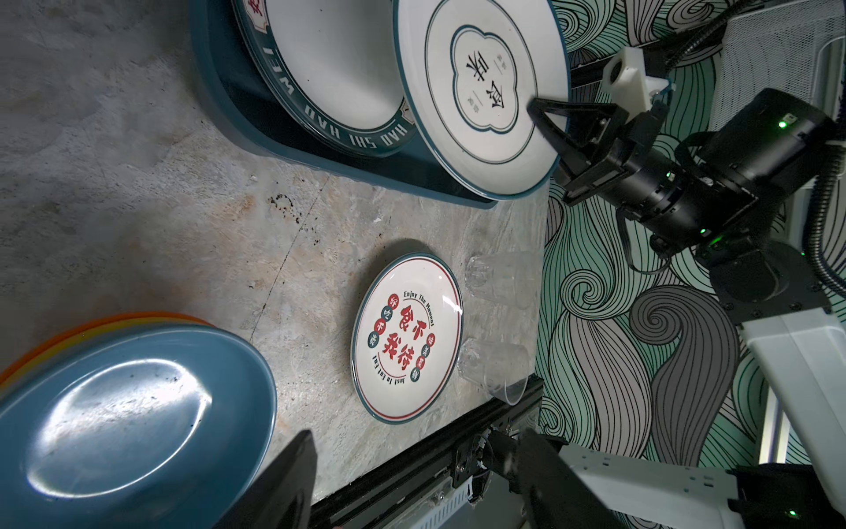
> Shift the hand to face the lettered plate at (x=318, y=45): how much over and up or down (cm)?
7.7 cm to the left and 13.4 cm up.
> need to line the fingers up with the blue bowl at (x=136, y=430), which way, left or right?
Looks like left.
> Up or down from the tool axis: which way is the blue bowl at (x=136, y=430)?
For pointing at the blue bowl at (x=136, y=430), the required vertical shift in the tool frame is down.
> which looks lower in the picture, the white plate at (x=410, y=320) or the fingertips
In the picture, the fingertips appear lower than the white plate at (x=410, y=320).
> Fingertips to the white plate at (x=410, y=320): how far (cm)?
The fingertips are 29.1 cm from the white plate at (x=410, y=320).
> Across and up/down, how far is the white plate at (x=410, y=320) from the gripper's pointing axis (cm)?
The in-plane displacement from the gripper axis to the white plate at (x=410, y=320) amounts to 0.4 cm to the left and 13.8 cm down.
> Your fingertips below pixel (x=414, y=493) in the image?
No.
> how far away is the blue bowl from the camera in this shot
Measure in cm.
About 15.9 cm from the camera.
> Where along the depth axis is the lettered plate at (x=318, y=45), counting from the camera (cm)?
24.4 cm.
